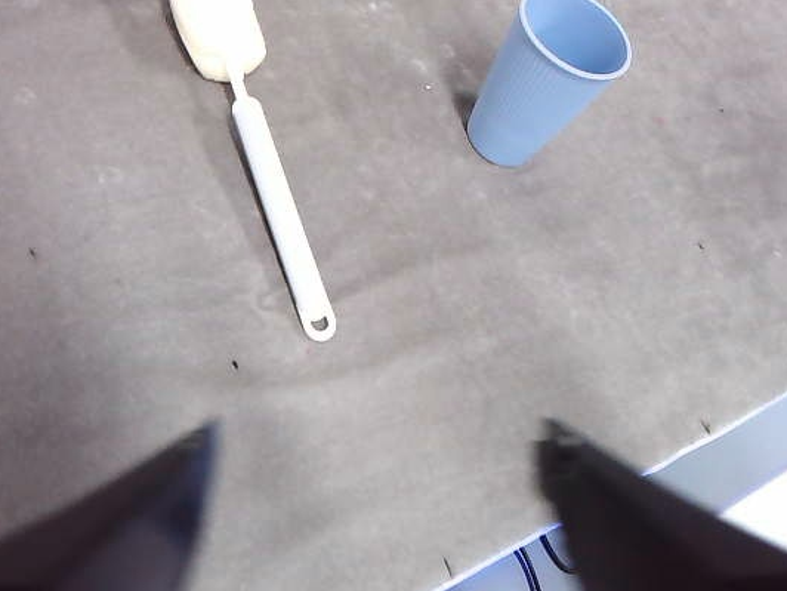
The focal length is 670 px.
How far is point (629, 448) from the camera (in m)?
0.431
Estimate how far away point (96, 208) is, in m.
0.386
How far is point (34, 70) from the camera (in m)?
0.416
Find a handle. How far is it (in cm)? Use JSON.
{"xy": [295, 251], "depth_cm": 39.6}
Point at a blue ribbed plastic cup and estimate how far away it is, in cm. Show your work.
Pixel: (554, 62)
Edge pixels: (496, 59), (590, 101)
Apparent size = √((590 - 496)² + (101 - 59)²) = 103 px
Physical size ≈ 7.0 cm
Depth = focal length · physical size / apparent size = 670 · 7.0 / 103 = 45.5 cm
